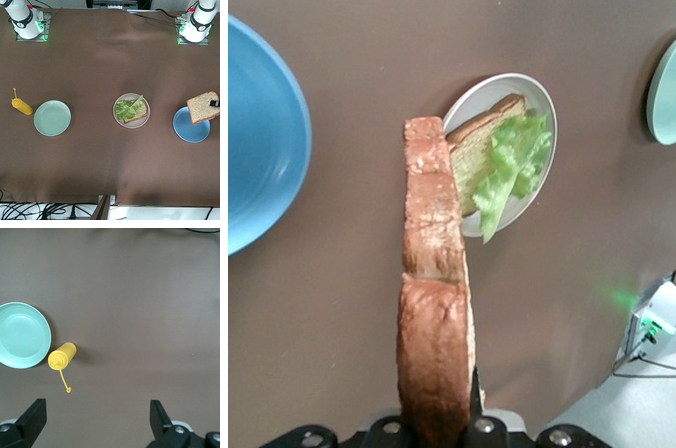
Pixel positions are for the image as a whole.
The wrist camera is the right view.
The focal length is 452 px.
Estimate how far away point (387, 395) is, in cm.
62.4
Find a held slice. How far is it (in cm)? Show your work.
Location: (435, 322)
Opposite edges: (399, 302), (470, 302)
Apparent size = 470 - 399 = 71 px
Actual size ≈ 1.9 cm
Depth = focal length × actual size / apparent size = 452 × 1.9 / 71 = 12.1 cm
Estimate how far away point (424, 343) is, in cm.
11.3
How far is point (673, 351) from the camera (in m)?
1.120
